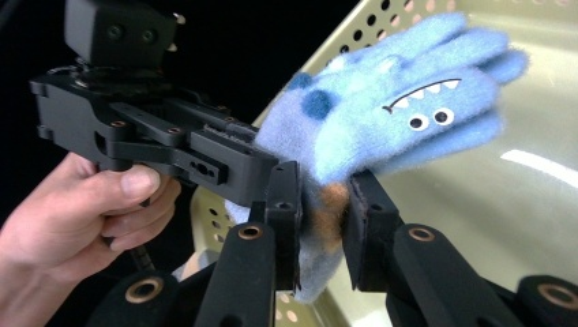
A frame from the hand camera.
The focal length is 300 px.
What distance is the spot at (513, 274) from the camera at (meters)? 0.156
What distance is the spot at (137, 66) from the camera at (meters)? 0.175
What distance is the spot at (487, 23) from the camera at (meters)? 0.237
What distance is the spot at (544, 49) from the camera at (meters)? 0.199
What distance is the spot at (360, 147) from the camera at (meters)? 0.086
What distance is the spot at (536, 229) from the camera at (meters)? 0.158
